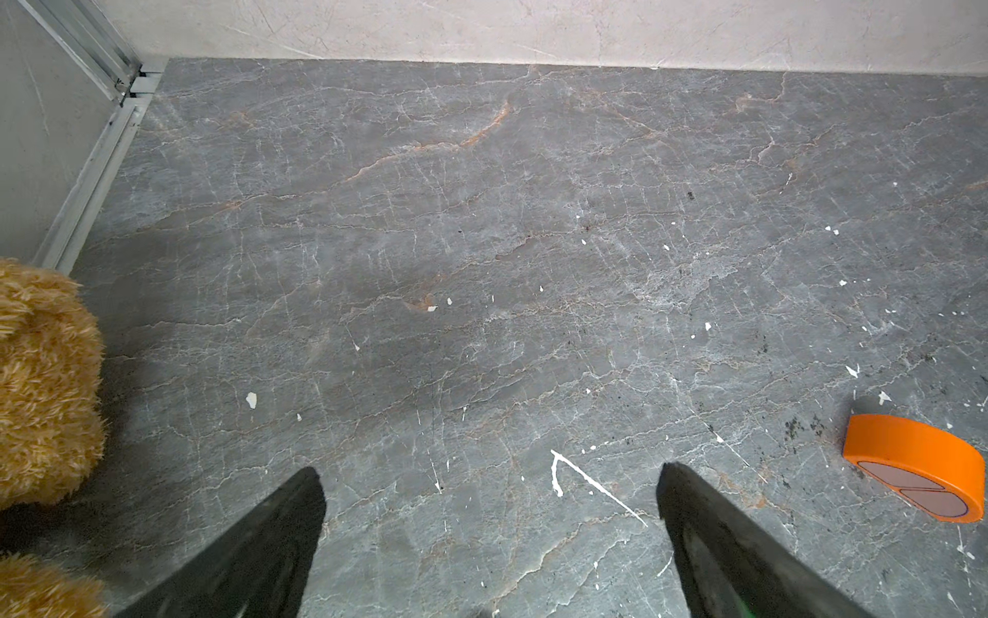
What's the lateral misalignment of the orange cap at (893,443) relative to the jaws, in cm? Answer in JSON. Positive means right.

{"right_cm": 25.4}

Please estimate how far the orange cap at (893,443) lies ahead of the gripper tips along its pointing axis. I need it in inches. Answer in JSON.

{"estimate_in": 3.7}

